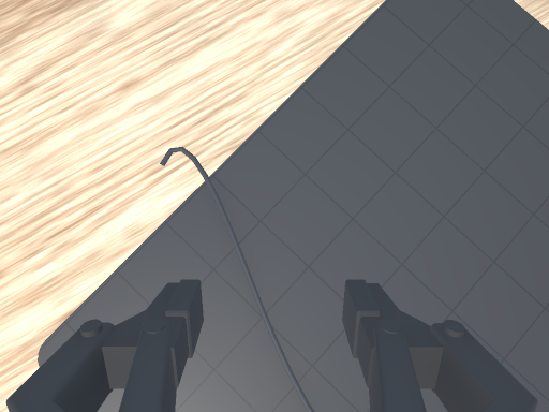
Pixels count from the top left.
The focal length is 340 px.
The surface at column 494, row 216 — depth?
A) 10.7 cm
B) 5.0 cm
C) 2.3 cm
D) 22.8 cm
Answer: D
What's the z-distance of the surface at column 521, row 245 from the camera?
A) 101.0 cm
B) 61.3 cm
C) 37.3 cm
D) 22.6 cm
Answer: D
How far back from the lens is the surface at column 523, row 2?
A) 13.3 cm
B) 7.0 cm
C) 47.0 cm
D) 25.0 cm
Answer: D
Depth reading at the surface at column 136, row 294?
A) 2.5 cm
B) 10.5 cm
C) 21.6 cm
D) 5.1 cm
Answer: C
